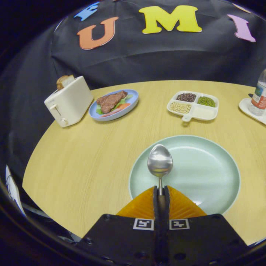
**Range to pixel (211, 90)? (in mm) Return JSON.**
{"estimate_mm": 423}

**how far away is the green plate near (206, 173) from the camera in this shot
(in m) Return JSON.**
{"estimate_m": 0.179}

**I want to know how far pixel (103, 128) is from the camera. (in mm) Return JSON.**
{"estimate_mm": 388}

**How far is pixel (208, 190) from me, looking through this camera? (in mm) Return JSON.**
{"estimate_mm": 155}

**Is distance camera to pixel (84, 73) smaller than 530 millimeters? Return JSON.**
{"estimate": false}

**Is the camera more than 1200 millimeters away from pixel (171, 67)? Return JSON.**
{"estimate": false}

